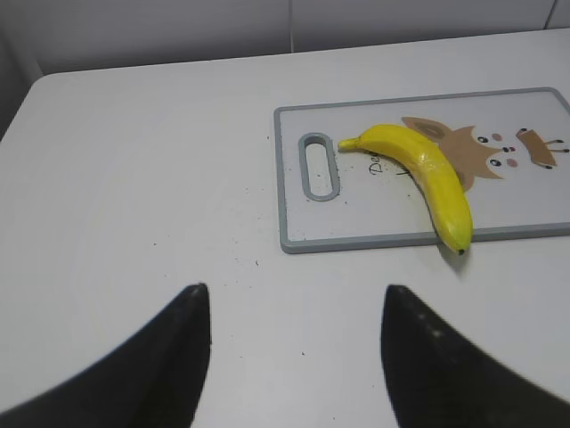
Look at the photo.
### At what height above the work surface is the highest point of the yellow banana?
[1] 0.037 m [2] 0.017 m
[1]

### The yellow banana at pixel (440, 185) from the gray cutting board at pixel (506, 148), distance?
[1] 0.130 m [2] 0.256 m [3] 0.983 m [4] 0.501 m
[1]

